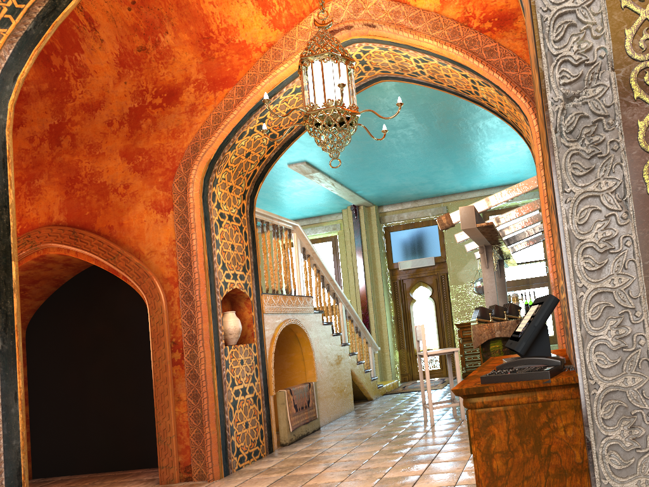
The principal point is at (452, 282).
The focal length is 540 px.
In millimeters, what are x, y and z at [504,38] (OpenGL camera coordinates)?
(446, 2399, -5314)

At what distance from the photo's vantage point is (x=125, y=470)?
21.8 feet

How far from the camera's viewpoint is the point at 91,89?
19.8 feet

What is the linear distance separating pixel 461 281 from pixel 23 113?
8.84 metres

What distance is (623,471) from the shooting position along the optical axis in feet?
5.86

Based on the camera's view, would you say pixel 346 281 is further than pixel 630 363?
Yes

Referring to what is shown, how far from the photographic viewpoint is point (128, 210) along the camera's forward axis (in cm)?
591

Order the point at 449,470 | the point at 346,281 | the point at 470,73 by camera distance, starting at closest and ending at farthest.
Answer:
1. the point at 449,470
2. the point at 470,73
3. the point at 346,281

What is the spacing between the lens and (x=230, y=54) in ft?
19.0

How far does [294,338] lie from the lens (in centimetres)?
801

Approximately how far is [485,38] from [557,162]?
3982mm

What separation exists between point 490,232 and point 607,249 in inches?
190

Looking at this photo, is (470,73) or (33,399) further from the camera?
(33,399)

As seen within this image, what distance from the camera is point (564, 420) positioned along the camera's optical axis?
1999mm

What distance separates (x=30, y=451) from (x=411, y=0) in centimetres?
711

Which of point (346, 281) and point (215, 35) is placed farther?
point (346, 281)

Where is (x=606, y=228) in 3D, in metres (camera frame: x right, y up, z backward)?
(0.51, 0.18, -1.82)

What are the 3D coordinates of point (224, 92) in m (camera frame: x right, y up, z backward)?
(-2.51, 2.04, -5.80)

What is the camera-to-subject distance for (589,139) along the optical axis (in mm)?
1868

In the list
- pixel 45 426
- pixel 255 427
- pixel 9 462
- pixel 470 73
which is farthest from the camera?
pixel 45 426

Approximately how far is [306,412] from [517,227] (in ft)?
14.0

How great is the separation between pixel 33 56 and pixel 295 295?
14.5 ft

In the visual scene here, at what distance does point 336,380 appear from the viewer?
887 centimetres
